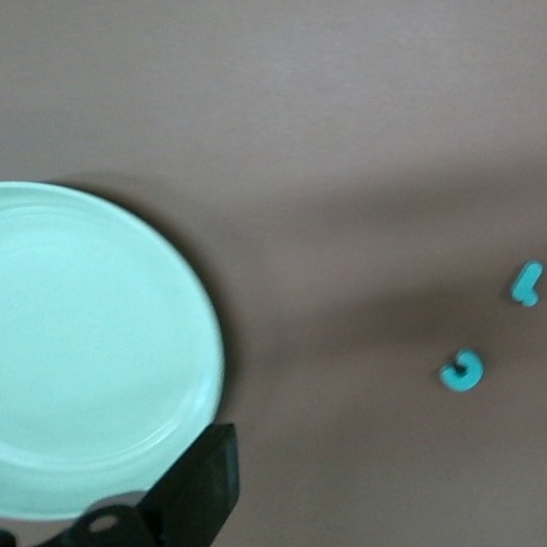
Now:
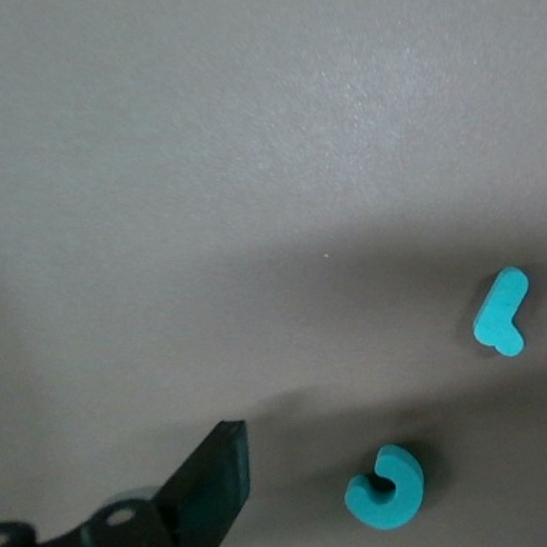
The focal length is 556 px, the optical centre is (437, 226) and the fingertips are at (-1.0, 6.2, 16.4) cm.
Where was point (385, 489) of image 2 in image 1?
[462, 370]
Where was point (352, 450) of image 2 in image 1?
[443, 352]
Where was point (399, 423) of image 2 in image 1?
[468, 339]
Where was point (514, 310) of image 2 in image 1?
[534, 283]
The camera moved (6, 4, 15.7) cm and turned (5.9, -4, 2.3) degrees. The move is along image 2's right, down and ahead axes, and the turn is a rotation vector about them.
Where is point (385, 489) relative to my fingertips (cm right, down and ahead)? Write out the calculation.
In image 1: (462, 370)
Lens distortion: small
Corrected for the turn = (462, 370) rotated by (-5.9, 4, -2.3) degrees = (510, 432)
Disparity in x = 510 - 385 = 125 px
Pixels from centre = 510 - 437 = 73 px
Depth = (focal length * move right - pixels from centre * move ahead) / disparity = (556 * 6 - 73 * 15.7) / 125 = (3336 - 1146.1) / 125 = 2189.9 / 125 = 17.5 cm
Right of the camera = (x - centre x) * depth / focal length = (385 - 437) * 17.5 / 556 = -1.6 cm
Down from the camera = (y - centre y) * depth / focal length = (489 - 226) * 17.5 / 556 = 8.3 cm
Offset = (right, down, depth) - fingertips = (-1.6, 8.3, 17.5) - (-1.0, 6.2, 16.4) = (-0.6, 2.1, 1.1) cm
Would closing now pinch that exact spot? no
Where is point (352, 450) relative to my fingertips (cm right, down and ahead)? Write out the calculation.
In image 1: (443, 352)
Lens distortion: small
Corrected for the turn = (443, 352) rotated by (-5.9, 4, -2.3) degrees = (489, 413)
Disparity in x = 489 - 352 = 137 px
Pixels from centre = 489 - 437 = 52 px
Depth = (focal length * move right - pixels from centre * move ahead) / disparity = (556 * 6 - 52 * 15.7) / 137 = (3336 - 816.4) / 137 = 2519.6 / 137 = 18.4 cm
Right of the camera = (x - centre x) * depth / focal length = (352 - 437) * 18.4 / 556 = -2.8 cm
Down from the camera = (y - centre y) * depth / focal length = (450 - 226) * 18.4 / 556 = 7.4 cm
Offset = (right, down, depth) - fingertips = (-2.8, 7.4, 18.4) - (-1.0, 6.2, 16.4) = (-1.8, 1.2, 2.0) cm
Would closing now pinch that exact spot? no
